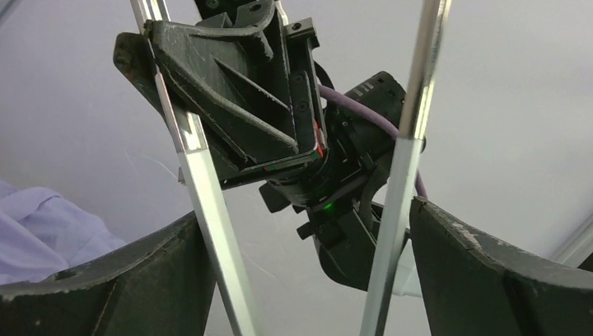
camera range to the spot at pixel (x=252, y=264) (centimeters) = 66
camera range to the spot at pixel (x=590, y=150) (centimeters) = 60
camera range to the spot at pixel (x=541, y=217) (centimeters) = 63
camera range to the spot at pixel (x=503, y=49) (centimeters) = 58
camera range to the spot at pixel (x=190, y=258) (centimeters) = 11
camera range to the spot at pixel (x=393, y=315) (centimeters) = 67
